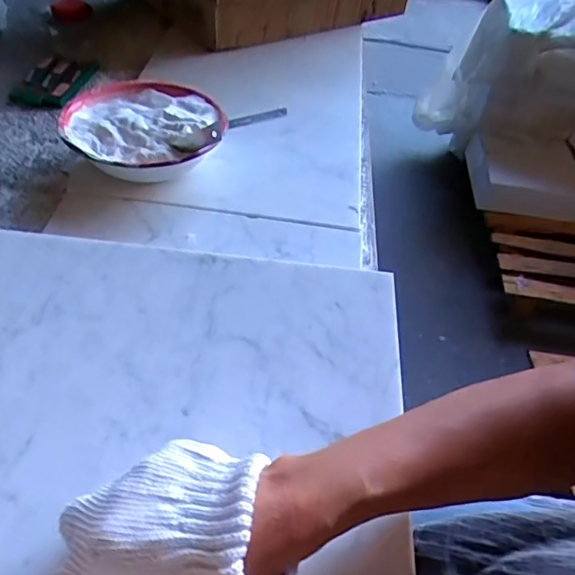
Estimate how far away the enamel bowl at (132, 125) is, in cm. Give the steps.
Edge pixels: (57, 122), (222, 138)
Actual span ≈ 17.8 cm
Apparent span = √((222 − 57)² + (138 − 122)²) = 166 px
Focal length ≈ 520 px
Distance = focal length × actual span / apparent span = 520 × 17.8 / 166 = 55.8 cm
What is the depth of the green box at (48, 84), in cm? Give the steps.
Edge pixels: (9, 98), (98, 65)
Actual span ≈ 12.5 cm
Apparent span = √((98 − 9)² + (98 − 65)²) = 95 px
Distance = focal length × actual span / apparent span = 520 × 12.5 / 95 = 68.4 cm
